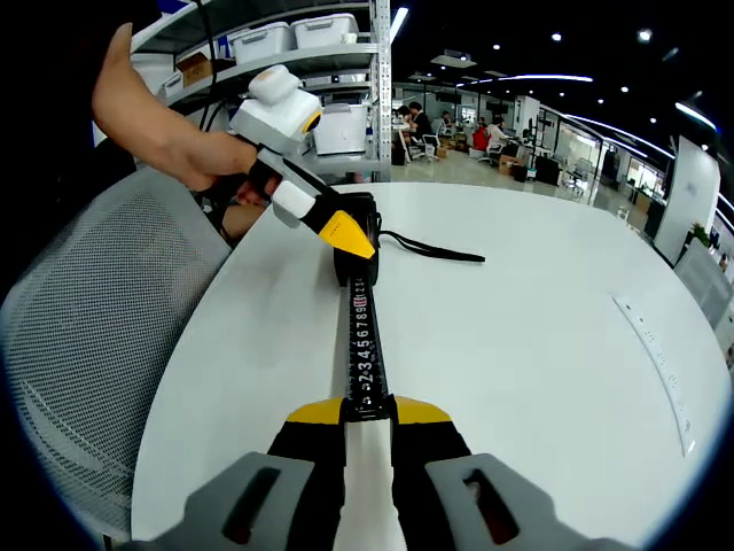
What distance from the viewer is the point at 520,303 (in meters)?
0.23

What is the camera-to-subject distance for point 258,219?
1.372 ft

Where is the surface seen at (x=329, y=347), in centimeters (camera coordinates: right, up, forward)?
(-3.6, -5.4, 20.0)

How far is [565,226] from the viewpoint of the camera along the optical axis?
15.86 inches

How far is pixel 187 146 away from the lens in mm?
147

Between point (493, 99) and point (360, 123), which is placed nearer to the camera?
point (360, 123)

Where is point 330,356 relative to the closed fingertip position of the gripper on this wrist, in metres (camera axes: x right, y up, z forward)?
(-0.038, 0.002, 0.067)

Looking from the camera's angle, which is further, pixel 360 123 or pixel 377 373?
pixel 360 123

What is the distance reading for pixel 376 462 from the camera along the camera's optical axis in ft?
0.41

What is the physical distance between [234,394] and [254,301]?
0.11 metres

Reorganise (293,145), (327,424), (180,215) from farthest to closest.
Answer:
1. (180,215)
2. (293,145)
3. (327,424)

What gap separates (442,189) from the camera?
52.2 centimetres

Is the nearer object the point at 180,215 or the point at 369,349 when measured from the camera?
the point at 369,349

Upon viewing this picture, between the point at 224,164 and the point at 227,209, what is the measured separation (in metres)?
0.91

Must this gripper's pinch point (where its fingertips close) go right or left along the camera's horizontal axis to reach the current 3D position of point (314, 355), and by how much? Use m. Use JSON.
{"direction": "left", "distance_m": 0.052}

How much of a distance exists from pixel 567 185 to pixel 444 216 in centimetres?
555.7

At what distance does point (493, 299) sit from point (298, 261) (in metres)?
0.24

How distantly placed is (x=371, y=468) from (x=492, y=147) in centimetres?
527.5

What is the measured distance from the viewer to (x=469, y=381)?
16.9 cm

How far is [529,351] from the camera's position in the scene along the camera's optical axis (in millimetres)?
184

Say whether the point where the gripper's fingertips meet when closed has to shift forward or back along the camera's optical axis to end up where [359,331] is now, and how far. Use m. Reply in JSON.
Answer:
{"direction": "forward", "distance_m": 0.037}

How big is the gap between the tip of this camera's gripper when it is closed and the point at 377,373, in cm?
1.2

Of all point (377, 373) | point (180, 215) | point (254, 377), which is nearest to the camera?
point (377, 373)

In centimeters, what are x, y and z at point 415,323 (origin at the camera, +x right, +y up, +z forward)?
(4.1, -3.6, 22.0)

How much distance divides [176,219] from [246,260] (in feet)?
0.41

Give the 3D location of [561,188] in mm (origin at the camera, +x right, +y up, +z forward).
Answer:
(3827, 1915, 3490)

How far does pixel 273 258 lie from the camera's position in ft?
1.01
